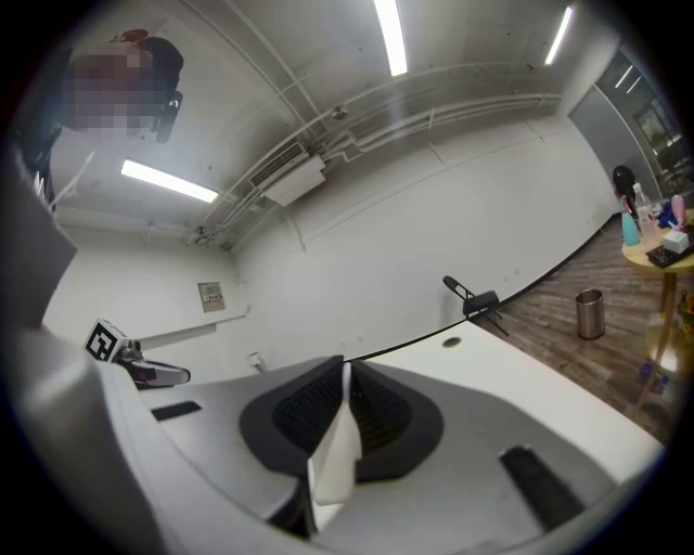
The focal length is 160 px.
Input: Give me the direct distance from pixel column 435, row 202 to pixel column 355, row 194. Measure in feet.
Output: 4.1 ft
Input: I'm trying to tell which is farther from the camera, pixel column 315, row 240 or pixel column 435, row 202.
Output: Pixel column 315, row 240
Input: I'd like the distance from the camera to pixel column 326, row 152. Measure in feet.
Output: 6.6 ft
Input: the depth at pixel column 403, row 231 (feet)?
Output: 7.5 ft
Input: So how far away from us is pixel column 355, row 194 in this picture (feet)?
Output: 8.3 ft
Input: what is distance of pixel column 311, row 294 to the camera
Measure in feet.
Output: 9.0 ft
